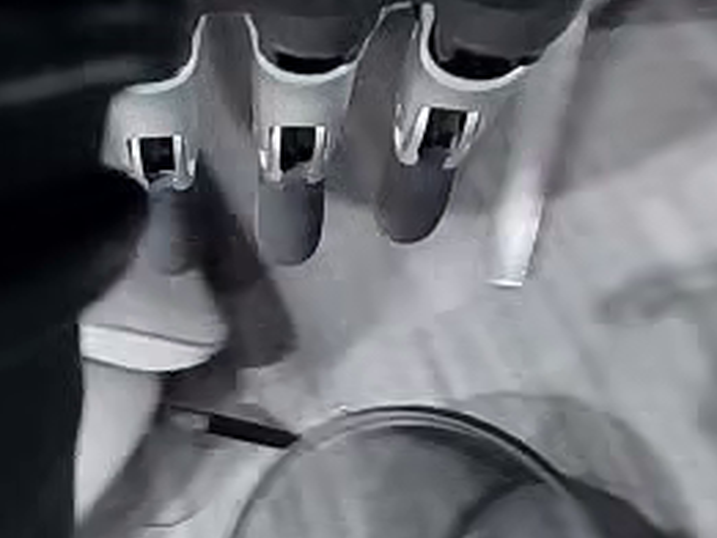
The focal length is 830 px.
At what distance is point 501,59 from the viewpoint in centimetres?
10.5

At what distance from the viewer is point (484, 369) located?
659 mm

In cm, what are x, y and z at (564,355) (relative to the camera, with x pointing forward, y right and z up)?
(62.8, 14.7, -6.4)

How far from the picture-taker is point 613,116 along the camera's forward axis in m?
0.644

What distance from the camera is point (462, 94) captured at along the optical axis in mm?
124

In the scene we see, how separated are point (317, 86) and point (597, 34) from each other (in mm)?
587

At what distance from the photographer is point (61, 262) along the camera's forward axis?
0.159 ft

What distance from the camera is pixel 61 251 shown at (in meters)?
0.048

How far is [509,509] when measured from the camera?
2.006ft

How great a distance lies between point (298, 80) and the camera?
0.396 feet

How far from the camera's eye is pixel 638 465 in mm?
587

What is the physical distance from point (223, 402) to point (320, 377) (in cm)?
11.8

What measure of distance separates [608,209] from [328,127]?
52.5cm

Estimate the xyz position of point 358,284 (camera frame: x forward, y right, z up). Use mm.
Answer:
(745, -2, -15)

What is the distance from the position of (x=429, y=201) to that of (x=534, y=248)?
19.34 inches

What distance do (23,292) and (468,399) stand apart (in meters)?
0.632

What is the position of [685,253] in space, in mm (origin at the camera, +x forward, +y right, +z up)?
(601, 217, 9)
